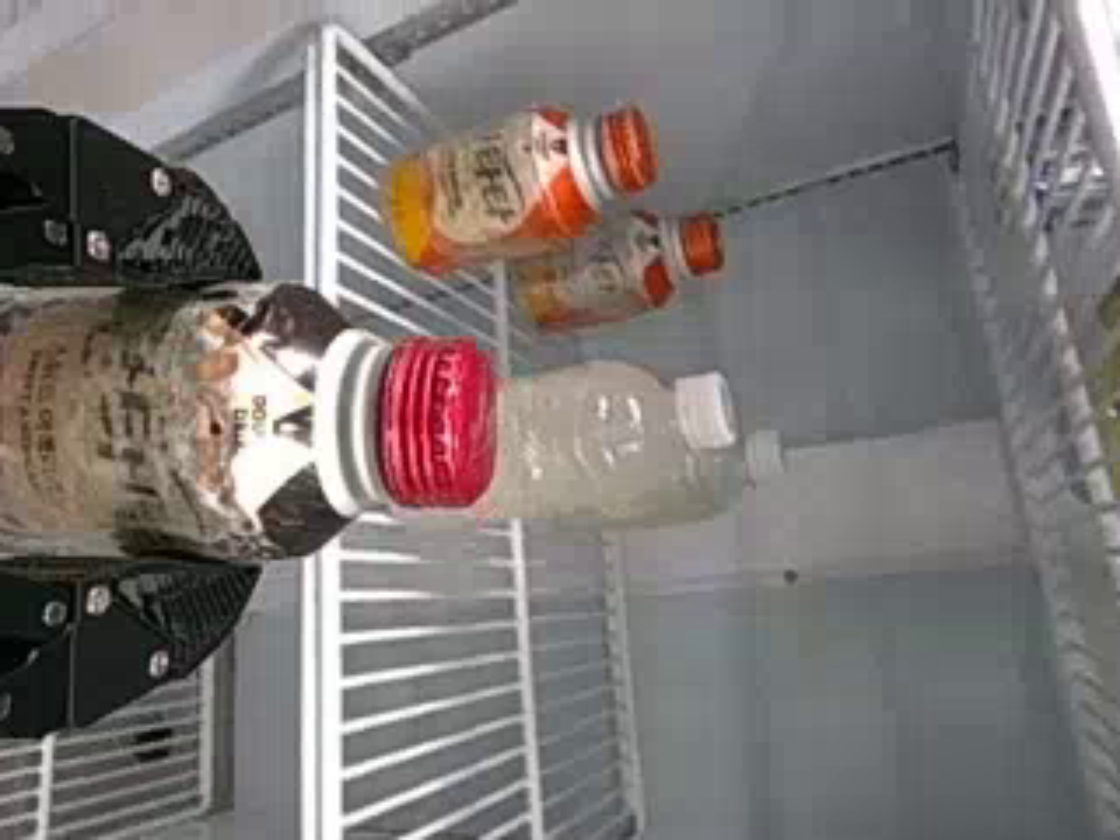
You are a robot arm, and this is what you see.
> Of the statements the red cap at (435,421) is nearer or the bottle at (502,190) is nearer, regarding closeness to the lens, which one is an error?
the bottle is nearer
> Which would be easier to squeeze onto a nearly full shelf, the red cap at (435,421) or the bottle at (502,190)?
the red cap
> Which of the red cap at (435,421) or the bottle at (502,190) could a straight wire from the camera reach only using the longer length?
the bottle
